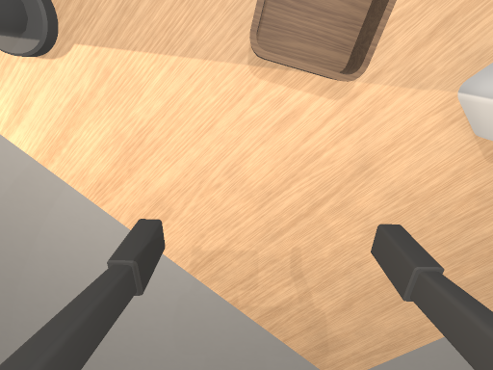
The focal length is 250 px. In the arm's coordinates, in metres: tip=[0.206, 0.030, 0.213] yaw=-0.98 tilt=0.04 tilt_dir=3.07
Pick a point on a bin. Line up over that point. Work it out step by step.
Bin: at (320, 34)
Going straight down, the gripper lands at: (259, 119)
Error right in the image ≈ 0.065 m
Error up in the image ≈ 0.099 m
Image right, in the arm's axes = (cos(yaw), sin(yaw)) = (cos(-0.98), sin(-0.98)) = (0.557, -0.830)
Image up, in the arm's axes = (-sin(yaw), cos(yaw)) = (0.830, 0.557)
Move = error right · image right + error up · image up = 0.065 · (0.557, -0.830) + 0.099 · (0.830, 0.557) = (0.118, 0.001) m
New position = tip + move = (0.206, 0.030) + (0.118, 0.001) = (0.324, 0.031) m
Distance to move = √(0.118² + 0.001²) = 0.118 m
Lined up before moving (within 0.02 m)? 0.118 ≥ 0.02, so no
